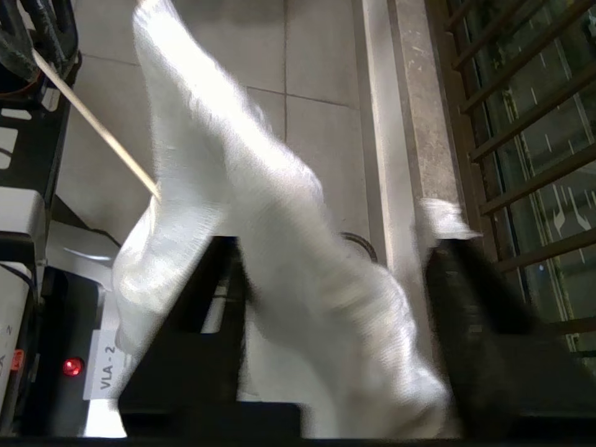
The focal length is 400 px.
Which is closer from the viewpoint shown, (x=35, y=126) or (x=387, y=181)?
(x=35, y=126)

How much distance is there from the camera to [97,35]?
1127mm

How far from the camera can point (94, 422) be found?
22.41 inches

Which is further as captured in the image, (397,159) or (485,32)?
(397,159)

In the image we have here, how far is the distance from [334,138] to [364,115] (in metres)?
0.13

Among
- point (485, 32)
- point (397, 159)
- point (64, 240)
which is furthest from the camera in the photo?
point (397, 159)

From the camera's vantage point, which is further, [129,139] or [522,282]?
[129,139]

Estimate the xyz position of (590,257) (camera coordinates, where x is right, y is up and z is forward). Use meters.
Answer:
(0.470, -0.055, 0.633)

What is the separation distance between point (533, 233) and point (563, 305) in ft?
0.46

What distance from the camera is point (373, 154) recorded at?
3.886 ft

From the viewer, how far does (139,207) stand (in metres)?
0.97

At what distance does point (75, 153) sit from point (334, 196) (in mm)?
675

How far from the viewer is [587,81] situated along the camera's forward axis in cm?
64.9

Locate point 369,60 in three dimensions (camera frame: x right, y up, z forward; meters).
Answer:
(0.230, 0.528, 1.294)

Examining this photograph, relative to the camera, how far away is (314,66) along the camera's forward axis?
1.32m

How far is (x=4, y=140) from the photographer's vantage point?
0.47m

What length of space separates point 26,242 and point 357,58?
1223mm

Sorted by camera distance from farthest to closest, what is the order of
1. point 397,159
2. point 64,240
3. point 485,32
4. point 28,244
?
point 397,159 > point 485,32 > point 64,240 > point 28,244

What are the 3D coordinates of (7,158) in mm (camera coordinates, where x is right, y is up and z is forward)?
(-338, 76, 467)

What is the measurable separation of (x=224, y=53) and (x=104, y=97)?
0.39 meters

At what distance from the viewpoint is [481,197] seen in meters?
0.85

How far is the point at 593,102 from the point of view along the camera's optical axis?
644 millimetres

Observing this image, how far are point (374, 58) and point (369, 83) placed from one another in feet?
0.26
